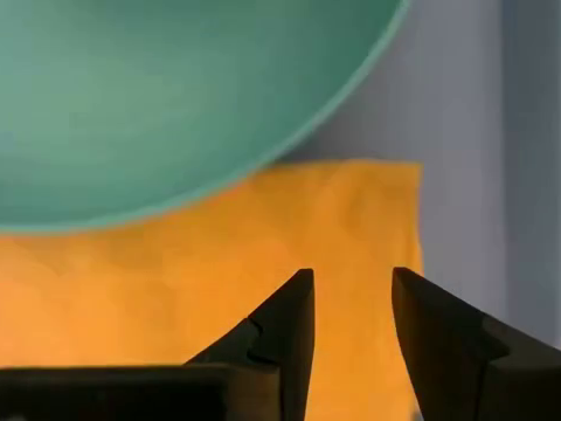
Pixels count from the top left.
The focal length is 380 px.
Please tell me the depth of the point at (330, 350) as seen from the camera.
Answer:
around 15.9 cm
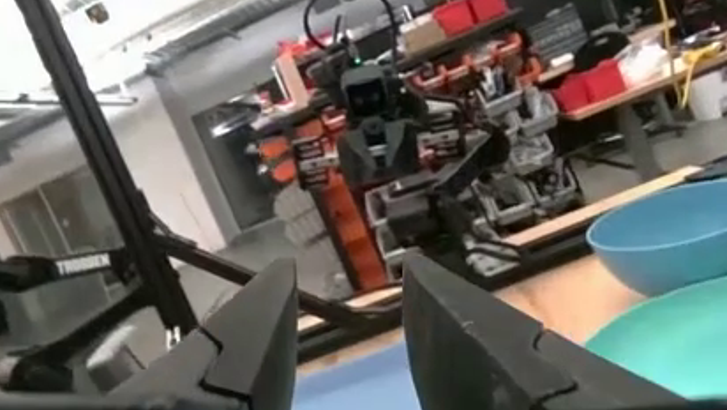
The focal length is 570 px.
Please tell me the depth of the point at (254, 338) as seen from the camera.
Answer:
around 7.1 cm
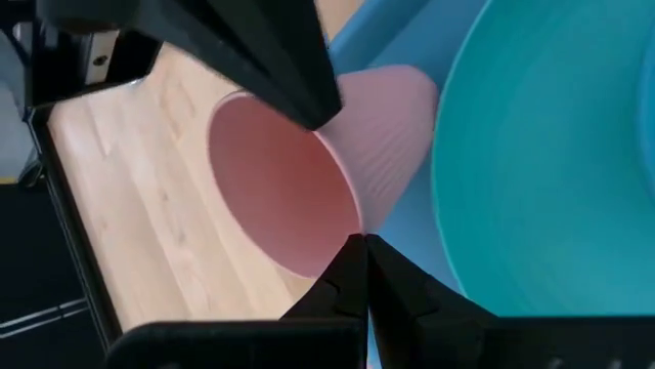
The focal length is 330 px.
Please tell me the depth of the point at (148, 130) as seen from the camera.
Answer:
around 36.0 cm
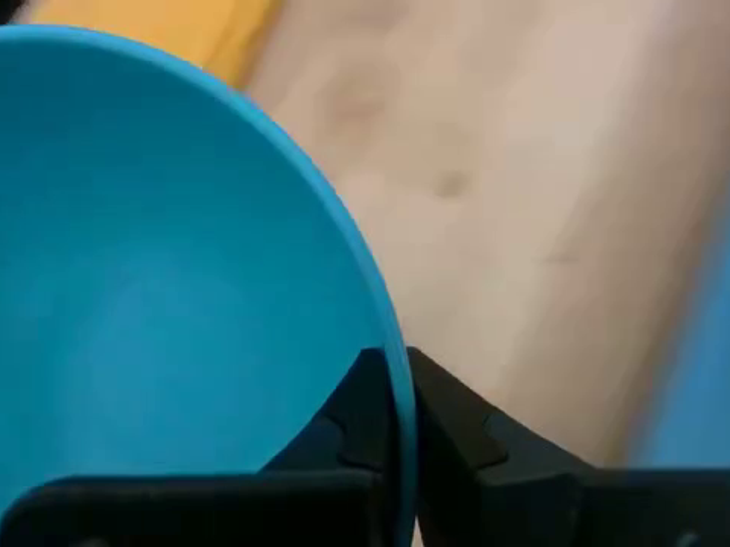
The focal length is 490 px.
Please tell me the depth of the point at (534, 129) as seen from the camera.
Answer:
around 21.3 cm
